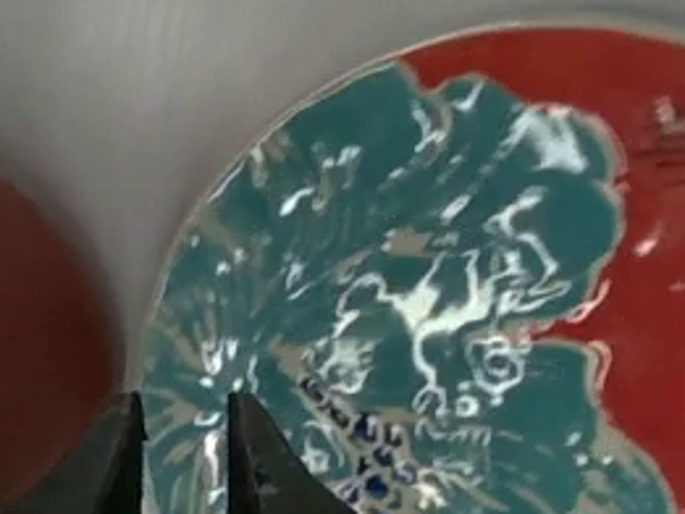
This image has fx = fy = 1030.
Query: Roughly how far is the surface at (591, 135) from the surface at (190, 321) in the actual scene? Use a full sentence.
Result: Between the surface at (591, 135) and the surface at (190, 321), the distance is 11.3 cm.
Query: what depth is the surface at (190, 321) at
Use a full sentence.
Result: The distance from the camera to the surface at (190, 321) is 27.7 cm.
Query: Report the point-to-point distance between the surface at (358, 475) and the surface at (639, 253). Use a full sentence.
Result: The distance separating the surface at (358, 475) and the surface at (639, 253) is roughly 9.5 cm.
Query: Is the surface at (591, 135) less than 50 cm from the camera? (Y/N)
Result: Y
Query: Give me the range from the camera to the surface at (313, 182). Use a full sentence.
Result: Measured from the camera, the surface at (313, 182) is 26.0 cm away.
